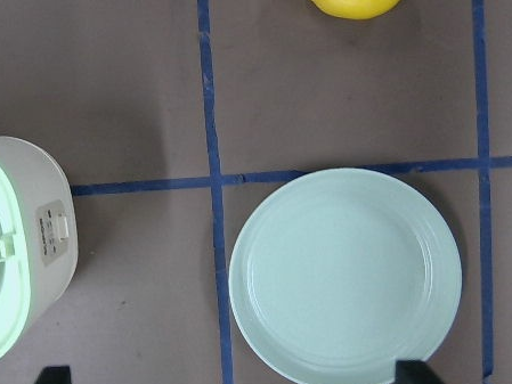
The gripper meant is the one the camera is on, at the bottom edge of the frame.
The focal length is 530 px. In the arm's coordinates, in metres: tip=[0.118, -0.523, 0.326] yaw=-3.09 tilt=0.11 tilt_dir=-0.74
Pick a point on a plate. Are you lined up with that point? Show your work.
Plate: at (346, 268)
Going straight down, the gripper lands at: (231, 238)
Error right in the picture ~ 0.102 m
Error up in the picture ~ -0.027 m
Picture right, in the arm's axes = (cos(yaw), sin(yaw)) = (cos(-3.09), sin(-3.09)) = (-0.999, -0.052)
Picture up, in the arm's axes = (-sin(yaw), cos(yaw)) = (0.052, -0.999)
Move = error right * picture right + error up * picture up = 0.102 * (-0.999, -0.052) + (-0.027) * (0.052, -0.999) = (-0.103, 0.022) m
New position = tip + move = (0.118, -0.523) + (-0.103, 0.022) = (0.015, -0.501) m
Length of the move = sqrt((-0.103)**2 + 0.022**2) = 0.105 m
Lined up (within 0.02 m)? 0.105 >= 0.02, so no
